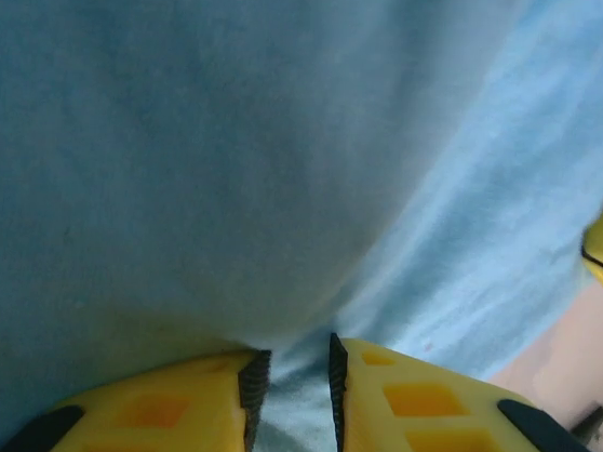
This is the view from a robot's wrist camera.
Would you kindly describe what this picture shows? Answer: A close-up view of soft blue fabric fills most of the frame, with two yellow gripper fingers with black tips reaching in from below and a bit of a pale surface at the lower right.
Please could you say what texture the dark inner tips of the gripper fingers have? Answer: They have a ridged, finely serrated texture.
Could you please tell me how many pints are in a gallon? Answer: Eight pints
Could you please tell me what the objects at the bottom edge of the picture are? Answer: They look like the two fingers of the gripper.
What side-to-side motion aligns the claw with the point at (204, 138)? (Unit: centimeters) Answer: 1.2 cm left
